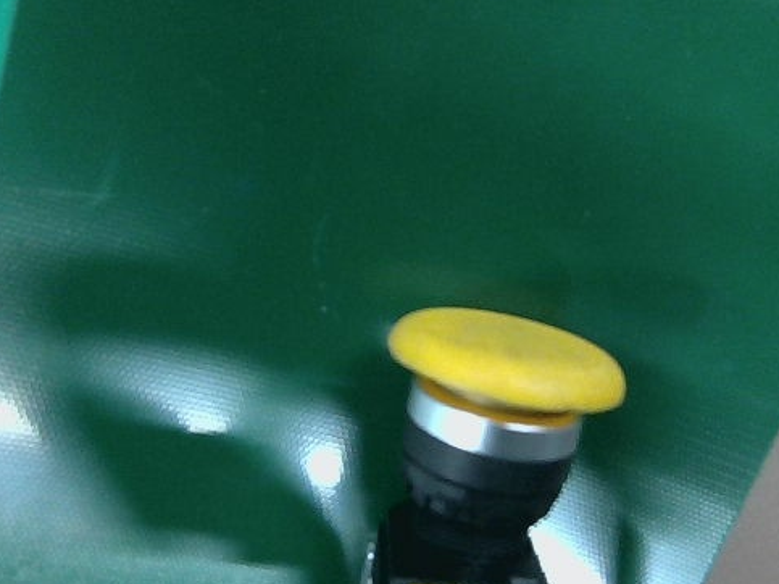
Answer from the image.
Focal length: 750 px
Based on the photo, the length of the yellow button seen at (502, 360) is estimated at 0.040 meters.
